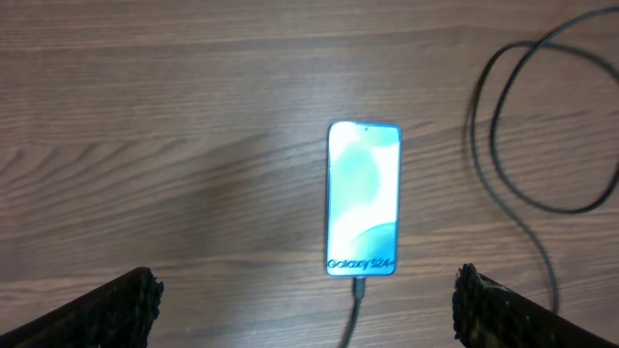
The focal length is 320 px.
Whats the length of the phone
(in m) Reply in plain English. That's around 0.158 meters.
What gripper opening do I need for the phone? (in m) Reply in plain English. roughly 0.074 meters
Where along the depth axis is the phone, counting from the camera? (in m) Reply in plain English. 0.322 meters, roughly.
